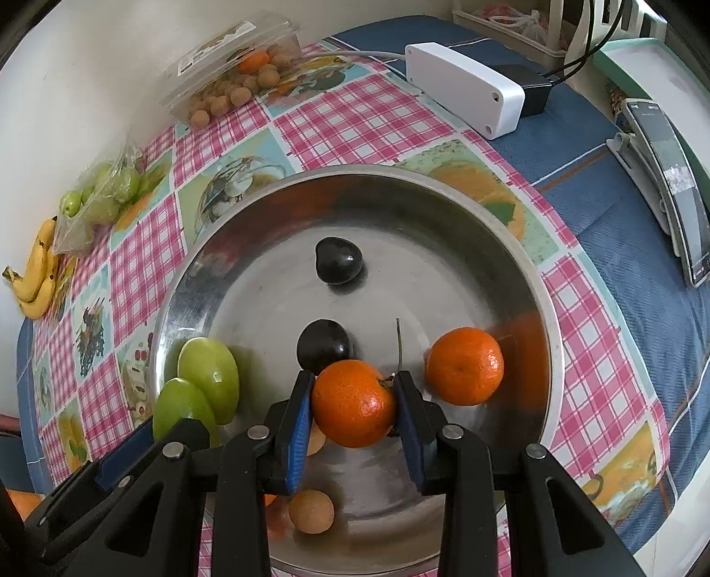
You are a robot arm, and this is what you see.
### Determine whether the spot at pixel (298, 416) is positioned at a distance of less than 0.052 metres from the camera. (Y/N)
N

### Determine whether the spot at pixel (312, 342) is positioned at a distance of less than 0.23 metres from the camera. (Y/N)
Y

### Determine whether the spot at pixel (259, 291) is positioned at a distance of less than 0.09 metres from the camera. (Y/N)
N

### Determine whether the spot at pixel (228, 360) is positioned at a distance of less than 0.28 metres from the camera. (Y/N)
Y

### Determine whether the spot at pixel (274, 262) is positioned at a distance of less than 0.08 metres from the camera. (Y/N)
N

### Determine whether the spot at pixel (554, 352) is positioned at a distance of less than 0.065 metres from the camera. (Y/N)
N

